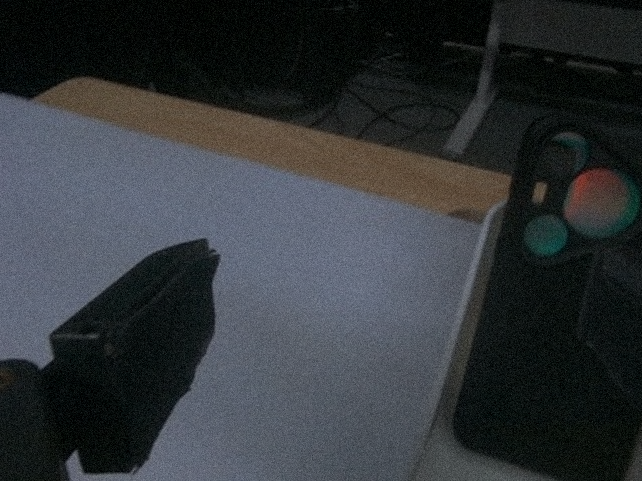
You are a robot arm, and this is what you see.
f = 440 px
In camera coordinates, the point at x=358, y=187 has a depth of 15.8 inches.
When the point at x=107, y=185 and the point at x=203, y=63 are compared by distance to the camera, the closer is the point at x=107, y=185.
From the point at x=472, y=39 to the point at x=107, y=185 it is 73.2 inches.
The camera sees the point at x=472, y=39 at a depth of 72.2 inches.
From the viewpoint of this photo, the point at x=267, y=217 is 13.9 inches away.
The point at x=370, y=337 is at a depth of 10.6 inches.
